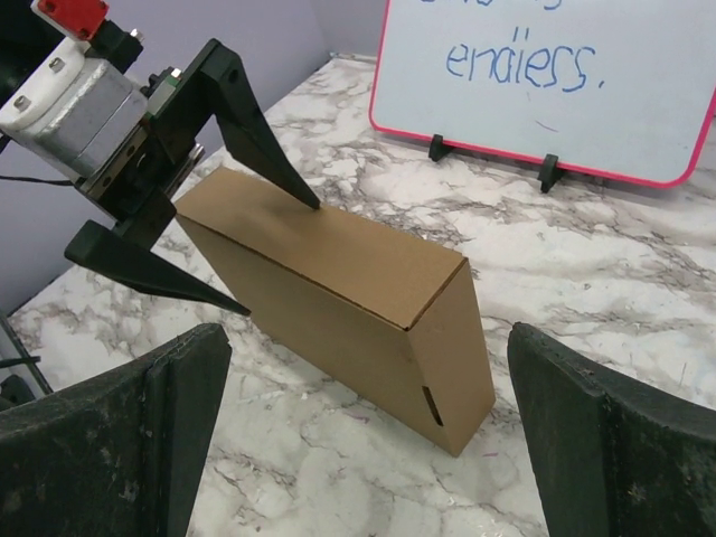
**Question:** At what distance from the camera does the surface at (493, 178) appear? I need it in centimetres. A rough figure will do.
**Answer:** 58cm

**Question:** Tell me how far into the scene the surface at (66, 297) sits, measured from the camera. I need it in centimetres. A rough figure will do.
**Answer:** 70cm

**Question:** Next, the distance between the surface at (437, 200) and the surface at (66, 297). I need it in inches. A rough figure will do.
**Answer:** 21in

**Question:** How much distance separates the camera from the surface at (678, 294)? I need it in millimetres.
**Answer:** 413mm

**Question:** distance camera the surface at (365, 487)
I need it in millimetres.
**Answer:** 395mm

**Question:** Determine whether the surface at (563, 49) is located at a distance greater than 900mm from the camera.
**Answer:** No

